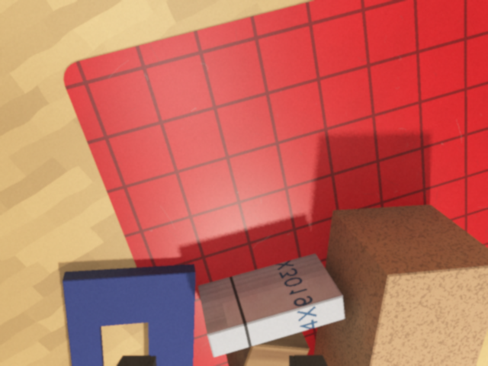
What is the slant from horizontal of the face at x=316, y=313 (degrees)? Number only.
0
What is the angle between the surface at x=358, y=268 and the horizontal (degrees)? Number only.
90
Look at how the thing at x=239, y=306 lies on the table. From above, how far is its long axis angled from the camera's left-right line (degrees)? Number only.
10
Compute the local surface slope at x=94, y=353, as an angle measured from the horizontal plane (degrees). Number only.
0
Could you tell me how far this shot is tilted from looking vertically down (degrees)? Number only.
26
